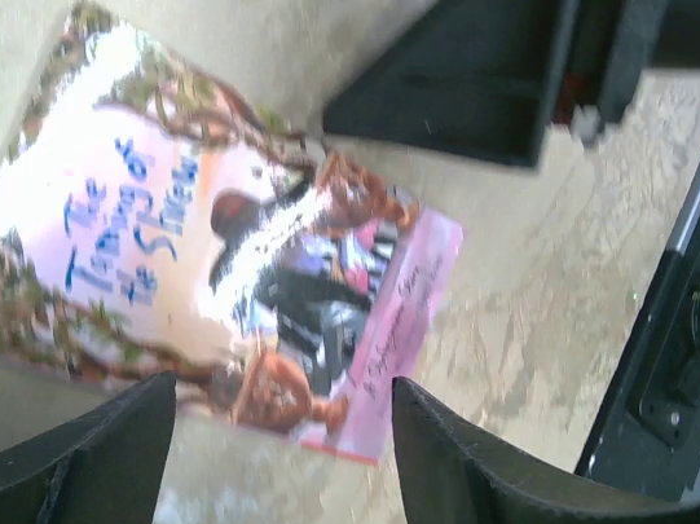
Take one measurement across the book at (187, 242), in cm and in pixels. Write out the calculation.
True span ≈ 20.0 cm
Edges: (0, 165), (422, 339)
Span in the image = √((422 - 0)² + (339 - 165)²) = 456 px
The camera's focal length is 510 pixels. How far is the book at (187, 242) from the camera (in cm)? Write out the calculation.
Distance = focal length × true span / span in the image = 510 × 20.0 / 456 = 22.4 cm
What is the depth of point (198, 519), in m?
0.22
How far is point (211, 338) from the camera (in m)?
0.21
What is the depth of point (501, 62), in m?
0.16
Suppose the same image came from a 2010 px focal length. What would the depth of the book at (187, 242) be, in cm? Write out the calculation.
Distance = focal length × true span / span in the image = 2010 × 20.0 / 456 = 88.2 cm
